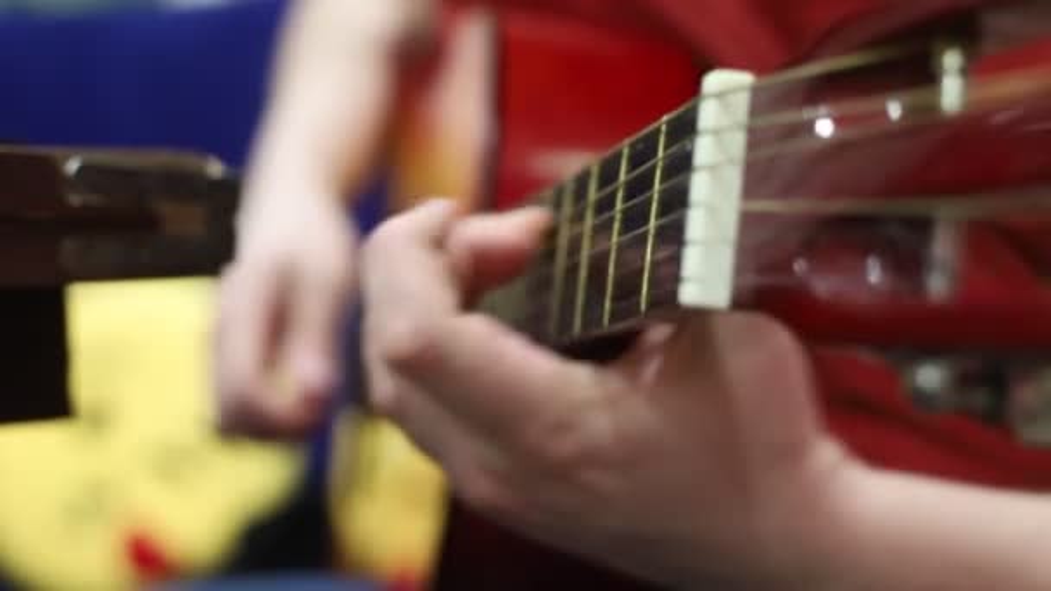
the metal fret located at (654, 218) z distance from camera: 453 mm.
